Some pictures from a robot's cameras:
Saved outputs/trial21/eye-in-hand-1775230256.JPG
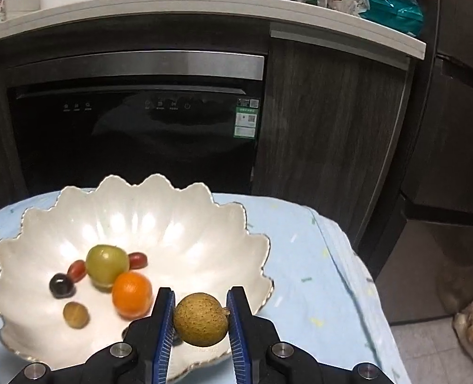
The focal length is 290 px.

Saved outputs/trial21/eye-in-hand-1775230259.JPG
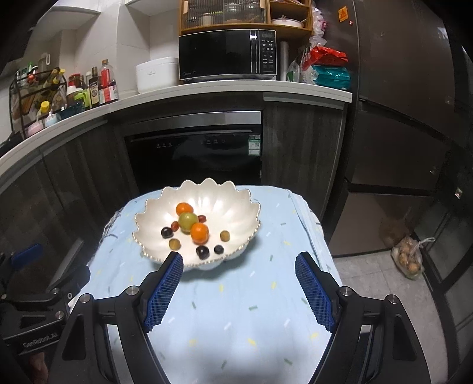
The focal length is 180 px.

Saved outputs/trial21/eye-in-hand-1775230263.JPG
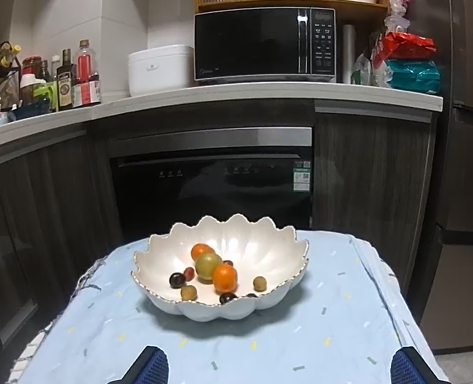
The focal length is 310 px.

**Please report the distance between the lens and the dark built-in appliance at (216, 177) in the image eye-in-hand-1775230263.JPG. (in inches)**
I'd say 32.4 inches.

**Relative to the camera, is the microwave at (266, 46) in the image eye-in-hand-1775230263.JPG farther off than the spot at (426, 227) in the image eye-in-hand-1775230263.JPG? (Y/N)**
Y

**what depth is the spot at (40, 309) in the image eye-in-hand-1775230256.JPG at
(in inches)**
Its depth is about 8.7 inches.

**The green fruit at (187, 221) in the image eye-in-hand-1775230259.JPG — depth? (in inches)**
About 15.2 inches.

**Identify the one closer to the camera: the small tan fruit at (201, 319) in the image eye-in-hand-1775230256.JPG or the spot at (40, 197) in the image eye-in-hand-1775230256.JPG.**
It looks like the small tan fruit at (201, 319) in the image eye-in-hand-1775230256.JPG is nearer.

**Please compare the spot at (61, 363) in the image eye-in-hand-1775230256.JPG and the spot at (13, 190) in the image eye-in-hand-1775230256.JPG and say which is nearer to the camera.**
The spot at (61, 363) in the image eye-in-hand-1775230256.JPG.

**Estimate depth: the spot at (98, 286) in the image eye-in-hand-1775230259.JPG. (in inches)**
Maybe 10.6 inches.

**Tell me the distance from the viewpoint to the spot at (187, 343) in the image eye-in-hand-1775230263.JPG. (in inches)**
About 14.1 inches from the camera.

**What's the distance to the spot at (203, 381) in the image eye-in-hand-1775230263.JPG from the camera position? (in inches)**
Estimated at 11.6 inches.

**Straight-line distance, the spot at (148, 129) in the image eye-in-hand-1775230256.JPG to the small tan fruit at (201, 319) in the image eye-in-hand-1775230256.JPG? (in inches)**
Just about 20.6 inches.

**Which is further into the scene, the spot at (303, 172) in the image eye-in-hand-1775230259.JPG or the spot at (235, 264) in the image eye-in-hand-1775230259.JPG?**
The spot at (303, 172) in the image eye-in-hand-1775230259.JPG is further.

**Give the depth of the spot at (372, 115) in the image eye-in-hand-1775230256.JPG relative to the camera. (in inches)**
22.0 inches or so.

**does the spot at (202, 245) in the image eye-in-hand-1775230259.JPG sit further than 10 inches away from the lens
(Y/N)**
Y

